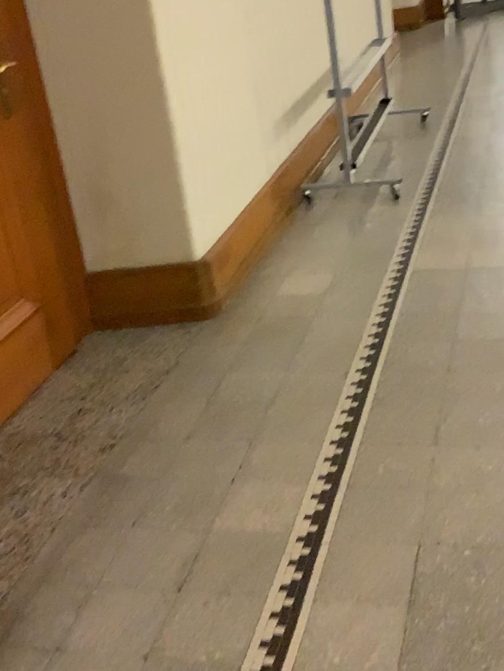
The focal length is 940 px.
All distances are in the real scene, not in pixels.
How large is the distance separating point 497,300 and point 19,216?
1.63m

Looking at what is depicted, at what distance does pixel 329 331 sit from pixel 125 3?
128 centimetres

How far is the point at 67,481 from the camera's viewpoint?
2585mm

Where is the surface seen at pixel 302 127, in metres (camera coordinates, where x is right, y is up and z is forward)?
(0.26, 1.06, 4.77)

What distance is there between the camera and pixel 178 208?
3.32 metres

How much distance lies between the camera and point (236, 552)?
2.21m

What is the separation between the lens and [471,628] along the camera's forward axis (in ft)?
6.20

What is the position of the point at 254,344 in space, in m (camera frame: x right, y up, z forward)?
(0.01, -0.03, 3.20)

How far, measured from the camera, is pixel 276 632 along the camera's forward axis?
6.42 ft

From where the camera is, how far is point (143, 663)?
194 cm

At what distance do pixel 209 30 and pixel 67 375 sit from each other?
1434 millimetres

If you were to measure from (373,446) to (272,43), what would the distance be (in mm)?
2468

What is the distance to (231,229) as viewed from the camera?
381cm

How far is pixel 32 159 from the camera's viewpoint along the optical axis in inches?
122

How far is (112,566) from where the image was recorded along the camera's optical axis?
2.24 m

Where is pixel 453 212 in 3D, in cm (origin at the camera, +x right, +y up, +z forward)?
(89, 54, 412)
